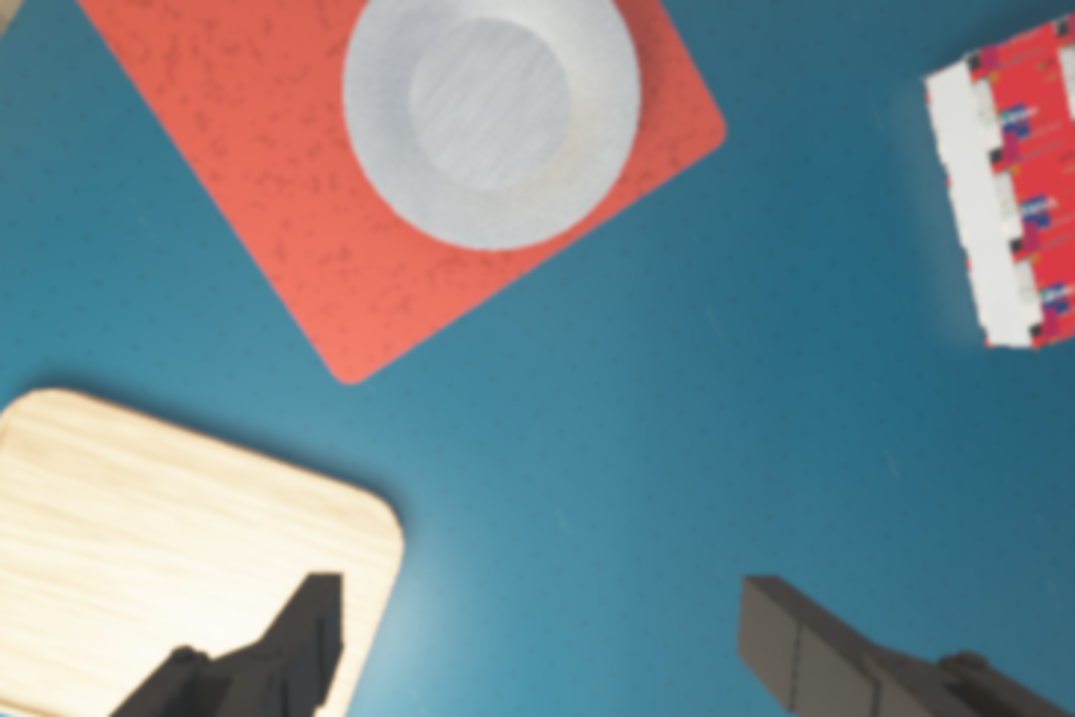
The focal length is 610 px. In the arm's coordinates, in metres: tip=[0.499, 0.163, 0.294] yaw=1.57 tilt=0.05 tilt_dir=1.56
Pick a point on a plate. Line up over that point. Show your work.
Plate: at (490, 90)
Where the gripper would land: (474, 442)
Gap right in the image ≈ 0.004 m
Gap up in the image ≈ 0.209 m
Image right, in the arm's axes = (cos(yaw), sin(yaw)) = (cos(1.57), sin(1.57)) = (0.001, 1.000)
Image up, in the arm's axes = (-sin(yaw), cos(yaw)) = (-1.000, 0.001)
Move = gap right × image right + gap up × image up = 0.004 × (0.001, 1.000) + 0.209 × (-1.000, 0.001) = (-0.209, 0.004) m
Target = tip + move = (0.499, 0.163) + (-0.209, 0.004) = (0.290, 0.167) m
Distance to move = √((-0.209)² + 0.004²) = 0.209 m
Lined up to begin with (within 0.02 m)? 0.209 ≥ 0.02, so no
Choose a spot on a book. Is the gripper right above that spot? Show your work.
Book: at (1073, 170)
Where the gripper would land: (474, 442)
Gap right in the image ≈ 0.343 m
Gap up in the image ≈ 0.169 m
Image right, in the arm's axes = (cos(yaw), sin(yaw)) = (cos(1.57), sin(1.57)) = (0.001, 1.000)
Image up, in the arm's axes = (-sin(yaw), cos(yaw)) = (-1.000, 0.001)
Move = gap right × image right + gap up × image up = 0.343 × (0.001, 1.000) + 0.169 × (-1.000, 0.001) = (-0.169, 0.343) m
Target = tip + move = (0.499, 0.163) + (-0.169, 0.343) = (0.330, 0.506) m
Distance to move = √((-0.169)² + 0.343²) = 0.382 m
Lined up (within 0.02 m)? 0.382 ≥ 0.02, so no
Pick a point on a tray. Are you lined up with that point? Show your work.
Tray: at (143, 561)
Where the gripper would land: (474, 442)
Gap right in the image ≈ -0.207 m
Gap up in the image ≈ -0.076 m
Image right, in the arm's axes = (cos(yaw), sin(yaw)) = (cos(1.57), sin(1.57)) = (0.001, 1.000)
Image up, in the arm's axes = (-sin(yaw), cos(yaw)) = (-1.000, 0.001)
Move = gap right × image right + gap up × image up = -0.207 × (0.001, 1.000) + (-0.076) × (-1.000, 0.001) = (0.076, -0.207) m
Target = tip + move = (0.499, 0.163) + (0.076, -0.207) = (0.575, -0.044) m
Distance to move = √(0.076² + (-0.207)²) = 0.221 m
Lined up (within 0.02 m)? 0.221 ≥ 0.02, so no
